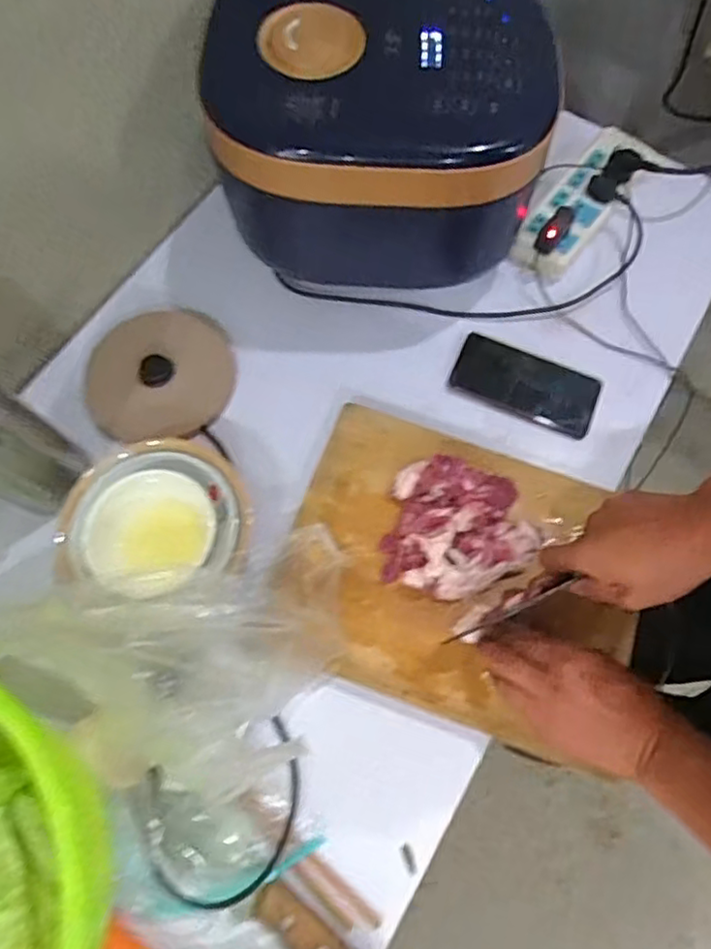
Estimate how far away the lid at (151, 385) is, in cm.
70.2
